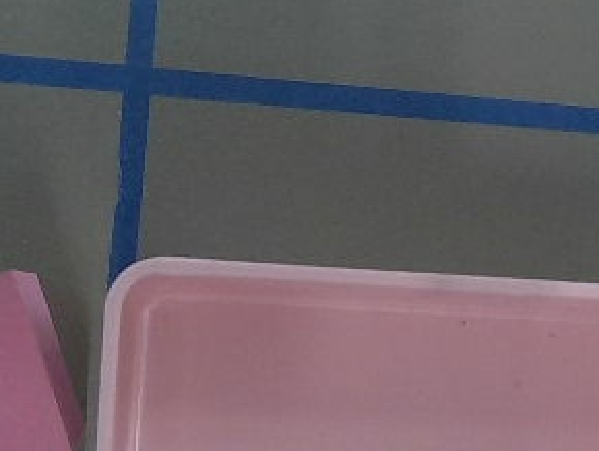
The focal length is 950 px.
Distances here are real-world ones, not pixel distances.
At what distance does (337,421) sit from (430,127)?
0.117 meters

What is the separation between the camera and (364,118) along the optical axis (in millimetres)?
369

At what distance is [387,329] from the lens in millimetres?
363

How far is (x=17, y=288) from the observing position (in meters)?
0.286

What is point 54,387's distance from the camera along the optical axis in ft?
0.967

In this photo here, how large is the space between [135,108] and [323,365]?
0.119 metres

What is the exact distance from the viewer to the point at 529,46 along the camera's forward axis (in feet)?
1.249

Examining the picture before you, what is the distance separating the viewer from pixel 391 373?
362 mm

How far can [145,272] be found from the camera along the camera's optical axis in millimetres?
248

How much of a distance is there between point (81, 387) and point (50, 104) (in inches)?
4.16

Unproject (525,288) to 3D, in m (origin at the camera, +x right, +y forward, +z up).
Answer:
(0.061, 0.266, -0.017)

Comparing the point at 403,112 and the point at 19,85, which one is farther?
the point at 403,112

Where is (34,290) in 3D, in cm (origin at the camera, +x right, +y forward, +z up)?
(-9.1, 32.1, -2.2)

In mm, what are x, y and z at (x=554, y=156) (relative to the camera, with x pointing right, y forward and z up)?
(98, 380, 26)

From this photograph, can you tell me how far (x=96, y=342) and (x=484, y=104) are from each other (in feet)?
0.568

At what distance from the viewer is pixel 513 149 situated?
377 millimetres

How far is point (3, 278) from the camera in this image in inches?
11.22

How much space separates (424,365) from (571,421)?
6.1 centimetres

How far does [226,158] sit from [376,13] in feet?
0.262

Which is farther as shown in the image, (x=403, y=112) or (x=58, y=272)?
(x=403, y=112)

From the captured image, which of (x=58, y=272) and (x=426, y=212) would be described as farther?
(x=426, y=212)
